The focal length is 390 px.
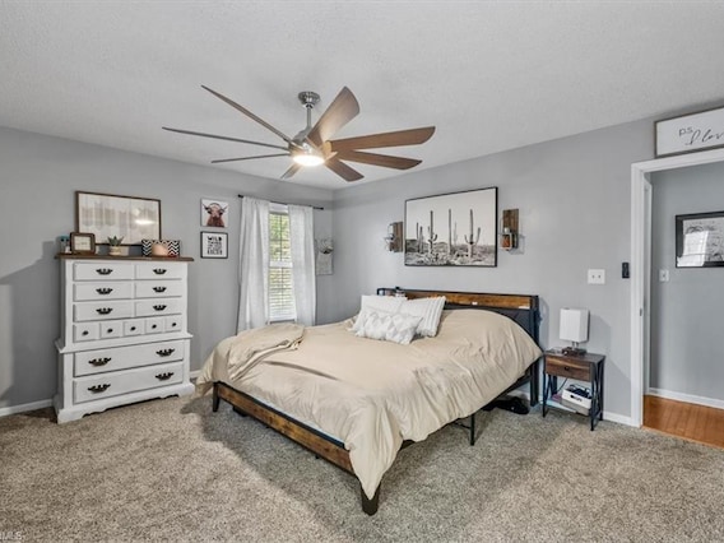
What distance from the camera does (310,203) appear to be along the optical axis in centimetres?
558

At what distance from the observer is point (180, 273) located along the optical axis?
3.96 m

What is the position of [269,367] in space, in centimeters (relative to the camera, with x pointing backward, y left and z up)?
(-274, 64, -68)

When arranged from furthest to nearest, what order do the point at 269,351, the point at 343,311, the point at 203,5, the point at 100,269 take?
the point at 343,311 → the point at 100,269 → the point at 269,351 → the point at 203,5

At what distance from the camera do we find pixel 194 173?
14.8ft

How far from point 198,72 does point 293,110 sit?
2.30 ft

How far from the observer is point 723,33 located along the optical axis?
6.27 ft

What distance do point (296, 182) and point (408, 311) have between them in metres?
2.64

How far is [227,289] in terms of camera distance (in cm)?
480

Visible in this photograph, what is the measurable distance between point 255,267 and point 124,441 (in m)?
2.41

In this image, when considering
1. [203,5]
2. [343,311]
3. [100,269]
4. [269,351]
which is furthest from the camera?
[343,311]

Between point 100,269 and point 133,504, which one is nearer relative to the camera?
point 133,504

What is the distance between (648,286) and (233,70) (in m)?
4.09

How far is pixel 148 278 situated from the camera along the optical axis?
378 centimetres

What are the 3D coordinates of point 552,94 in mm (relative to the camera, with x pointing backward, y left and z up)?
(-2621, -1321, 1221)

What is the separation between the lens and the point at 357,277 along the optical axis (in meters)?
5.46

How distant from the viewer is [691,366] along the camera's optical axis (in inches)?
142

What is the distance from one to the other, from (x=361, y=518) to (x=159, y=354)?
2705 millimetres

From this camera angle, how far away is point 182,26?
1980 mm

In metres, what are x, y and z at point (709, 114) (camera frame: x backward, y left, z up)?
(-2.68, -2.50, 1.13)

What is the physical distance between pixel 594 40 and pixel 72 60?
2.95 meters

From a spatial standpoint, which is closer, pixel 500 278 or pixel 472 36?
pixel 472 36
